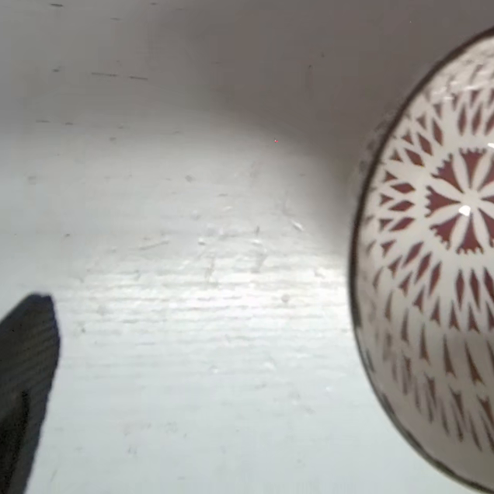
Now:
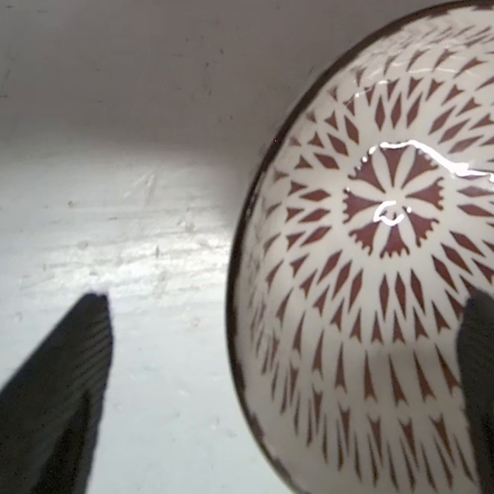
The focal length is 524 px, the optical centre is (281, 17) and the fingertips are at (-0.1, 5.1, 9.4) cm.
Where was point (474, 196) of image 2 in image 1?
out of view
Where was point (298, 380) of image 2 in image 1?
[392, 343]
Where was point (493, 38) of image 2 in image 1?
out of view
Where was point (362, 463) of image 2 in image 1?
[448, 422]
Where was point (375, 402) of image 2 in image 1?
[455, 378]
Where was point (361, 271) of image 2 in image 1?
[439, 263]
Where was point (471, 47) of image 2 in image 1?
out of view
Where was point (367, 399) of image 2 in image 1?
[447, 374]
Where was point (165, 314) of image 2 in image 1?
[259, 288]
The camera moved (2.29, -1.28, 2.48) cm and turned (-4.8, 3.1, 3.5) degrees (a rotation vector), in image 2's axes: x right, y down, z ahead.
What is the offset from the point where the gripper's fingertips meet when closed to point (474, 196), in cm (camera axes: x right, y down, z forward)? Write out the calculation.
In image 1: out of view, so can't triangulate
Estimated depth: about 16.3 cm
Right of the camera: about 6.0 cm
Down from the camera: about 5.2 cm
From the fingertips = (right, down, depth) - fingertips = (6.0, 5.2, 16.3) - (-0.1, 5.1, 9.4) = (6.1, 0.1, 6.9) cm
Between the fingers? no
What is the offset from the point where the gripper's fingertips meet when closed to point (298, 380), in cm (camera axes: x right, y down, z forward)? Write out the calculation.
In image 1: (392, 343)
Lens distortion: small
With the camera's turn undone = (392, 343) rotated by (4.8, -3.1, -3.5) degrees = (376, 276)
Disparity in y = 276 - 380 = -104 px
Pixels from centre = 276 - 17 = 259 px
Depth = (focal length * move down - pixels from centre * move ahead) / disparity = (524 * (-1.28) - 259 * 2.48) / (-104) = (-670.72 - 642.32) / (-104) = -1313.04 / (-104) = 12.6 cm
Right of the camera: about 0.4 cm
Down from the camera: about 8.2 cm
From the fingertips = (right, down, depth) - fingertips = (0.4, 8.2, 12.6) - (-0.1, 5.1, 9.4) = (0.5, 3.1, 3.2) cm
Between the fingers? no
